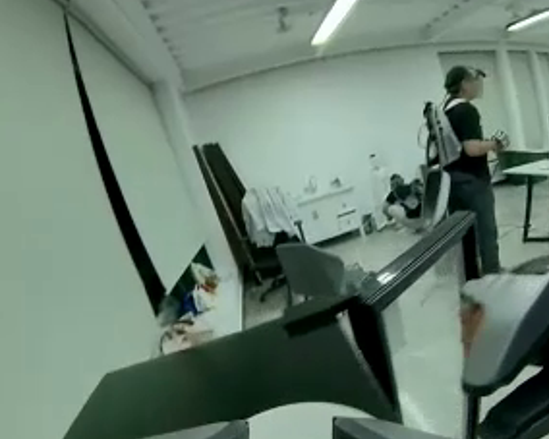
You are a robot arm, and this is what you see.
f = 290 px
Tell me which of point (261, 58) and point (78, 86) is more distant from the lens.
point (261, 58)
Tell me which of point (321, 292) and point (157, 35) is more distant from the lens.
point (157, 35)
Tell me which of point (528, 124) and point (70, 132) is more distant from the lens.
point (528, 124)
Distance of point (263, 231) from the lens?
10.7 feet
